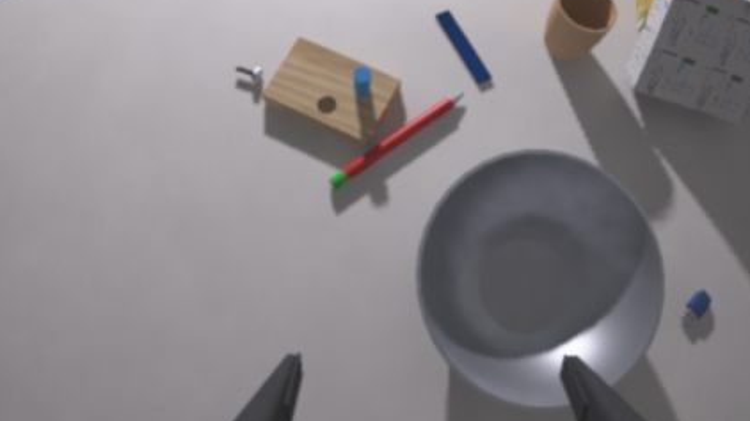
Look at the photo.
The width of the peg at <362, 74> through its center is 0.014 metres.
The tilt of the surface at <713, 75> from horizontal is 58°.
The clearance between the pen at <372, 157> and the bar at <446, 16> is 0.018 metres.
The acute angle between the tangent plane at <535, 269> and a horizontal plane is 0°.
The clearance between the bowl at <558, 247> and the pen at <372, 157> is 0.074 metres.
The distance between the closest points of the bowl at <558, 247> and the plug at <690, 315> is 0.069 metres.
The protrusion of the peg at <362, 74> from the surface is 0.026 metres.
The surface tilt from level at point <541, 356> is 39°.
